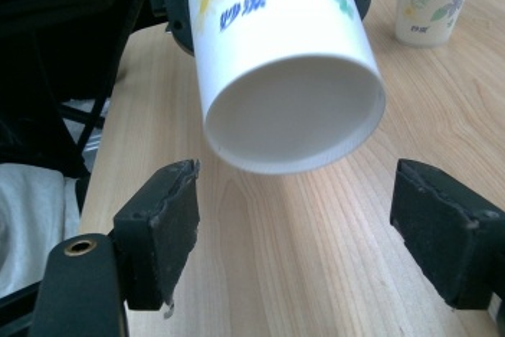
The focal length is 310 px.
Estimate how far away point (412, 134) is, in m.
0.24
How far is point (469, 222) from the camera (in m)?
0.07
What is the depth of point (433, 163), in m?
0.23
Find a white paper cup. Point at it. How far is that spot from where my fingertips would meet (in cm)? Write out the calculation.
Where the fingertips would meet: at (294, 182), depth ≈ 11.2 cm
White paper cup: at (292, 92), depth ≈ 8.6 cm
Forward = object depth - fingertip depth = 8.6 - 11.2 = -2.6 cm
Right of the fingertips ≈ -0.3 cm
Down from the fingertips ≈ -2.6 cm
Straight-line distance = √(forward² + right² + down²) = √((-2.6)² + (-0.3)² + (-2.6)²) = 3.7 cm
